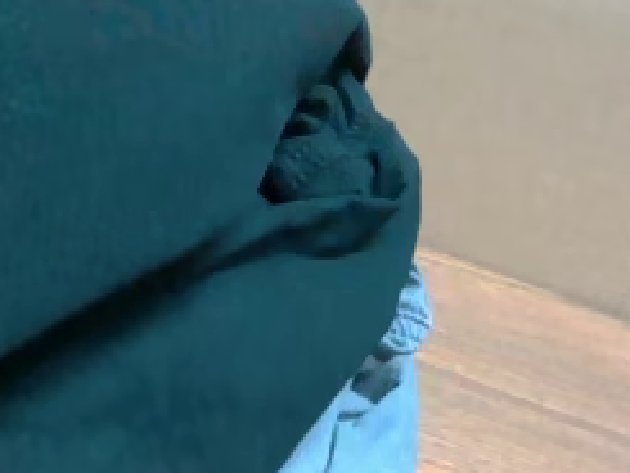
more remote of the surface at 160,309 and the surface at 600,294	The surface at 600,294
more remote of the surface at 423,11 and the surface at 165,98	The surface at 423,11
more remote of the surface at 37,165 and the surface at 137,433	The surface at 137,433
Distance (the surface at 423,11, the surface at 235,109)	40.5 cm
